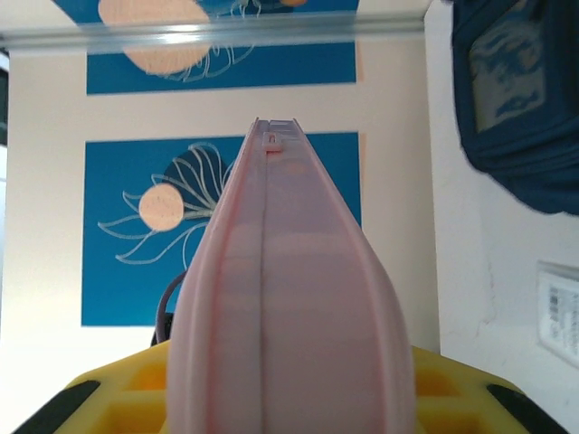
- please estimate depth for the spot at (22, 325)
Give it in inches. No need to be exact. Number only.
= 31
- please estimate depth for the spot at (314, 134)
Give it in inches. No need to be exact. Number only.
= 30
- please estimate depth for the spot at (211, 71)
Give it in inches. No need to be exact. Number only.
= 31
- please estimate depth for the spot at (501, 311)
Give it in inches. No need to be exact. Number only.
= 17
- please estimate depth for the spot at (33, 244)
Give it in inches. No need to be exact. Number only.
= 32
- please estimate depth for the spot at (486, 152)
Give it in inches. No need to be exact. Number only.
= 11
